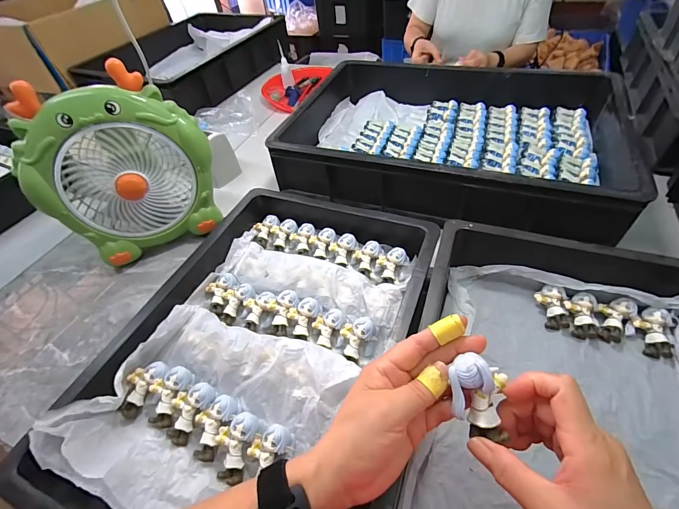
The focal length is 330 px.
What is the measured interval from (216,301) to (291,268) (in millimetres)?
113

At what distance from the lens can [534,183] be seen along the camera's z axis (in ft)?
1.520

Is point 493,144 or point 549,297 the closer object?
point 549,297

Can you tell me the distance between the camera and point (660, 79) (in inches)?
25.57

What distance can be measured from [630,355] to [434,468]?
0.917ft

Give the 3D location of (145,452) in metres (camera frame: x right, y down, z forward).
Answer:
(-0.200, 0.203, 0.344)

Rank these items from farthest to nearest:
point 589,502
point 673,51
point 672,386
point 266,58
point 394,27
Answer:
point 394,27, point 266,58, point 673,51, point 672,386, point 589,502

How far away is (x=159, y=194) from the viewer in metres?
0.622

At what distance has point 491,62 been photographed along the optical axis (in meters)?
0.939

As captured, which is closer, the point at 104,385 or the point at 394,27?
the point at 104,385

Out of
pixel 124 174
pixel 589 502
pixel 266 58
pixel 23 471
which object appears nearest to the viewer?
pixel 589 502

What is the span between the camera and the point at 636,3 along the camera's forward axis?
4.959 feet

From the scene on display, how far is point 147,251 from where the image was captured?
63.9cm

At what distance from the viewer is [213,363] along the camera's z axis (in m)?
0.402

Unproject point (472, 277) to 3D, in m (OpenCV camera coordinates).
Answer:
(0.198, 0.034, 0.497)

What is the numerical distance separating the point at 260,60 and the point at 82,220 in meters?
0.884

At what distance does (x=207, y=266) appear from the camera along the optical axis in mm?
483

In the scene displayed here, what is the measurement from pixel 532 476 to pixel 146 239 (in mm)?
618

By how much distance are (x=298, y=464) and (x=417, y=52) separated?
105.7 cm

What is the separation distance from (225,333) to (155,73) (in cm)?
125.7

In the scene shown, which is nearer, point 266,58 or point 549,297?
point 549,297

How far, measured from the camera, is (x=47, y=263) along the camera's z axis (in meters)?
0.660

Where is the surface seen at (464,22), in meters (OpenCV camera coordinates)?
(0.385, -0.712, 1.025)
